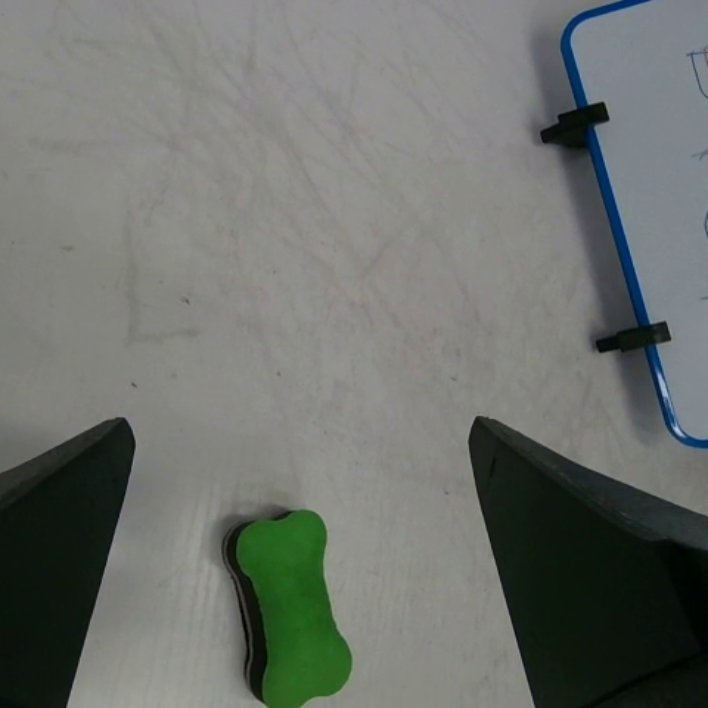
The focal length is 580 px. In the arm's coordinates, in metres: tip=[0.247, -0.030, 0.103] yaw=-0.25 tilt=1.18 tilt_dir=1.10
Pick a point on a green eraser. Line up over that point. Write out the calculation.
Green eraser: at (297, 649)
Where the gripper would land: (191, 456)
Offset right in the picture ≈ 0.039 m
Offset up in the picture ≈ -0.073 m
Picture right, in the arm's axes = (cos(yaw), sin(yaw)) = (cos(-0.25), sin(-0.25)) = (0.969, -0.247)
Picture up, in the arm's axes = (-sin(yaw), cos(yaw)) = (0.247, 0.969)
Move = offset right * picture right + offset up * picture up = 0.039 * (0.969, -0.247) + (-0.073) * (0.247, 0.969) = (0.020, -0.080) m
Target = tip + move = (0.247, -0.030) + (0.020, -0.080) = (0.267, -0.110) m
Distance to move = sqrt(0.020^2 + (-0.080)^2) = 0.082 m
Lined up before moving (within 0.02 m)? 0.082 >= 0.02, so no
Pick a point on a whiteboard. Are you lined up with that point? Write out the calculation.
Whiteboard: at (680, 70)
Where the gripper would land: (191, 456)
Offset right in the picture ≈ 0.280 m
Offset up in the picture ≈ 0.243 m
Picture right, in the arm's axes = (cos(yaw), sin(yaw)) = (cos(-0.25), sin(-0.25)) = (0.969, -0.247)
Picture up, in the arm's axes = (-sin(yaw), cos(yaw)) = (0.247, 0.969)
Move = offset right * picture right + offset up * picture up = 0.280 * (0.969, -0.247) + 0.243 * (0.247, 0.969) = (0.331, 0.166) m
Target = tip + move = (0.247, -0.030) + (0.331, 0.166) = (0.578, 0.136) m
Distance to move = sqrt(0.331^2 + 0.166^2) = 0.370 m
Lined up (within 0.02 m)? 0.370 >= 0.02, so no
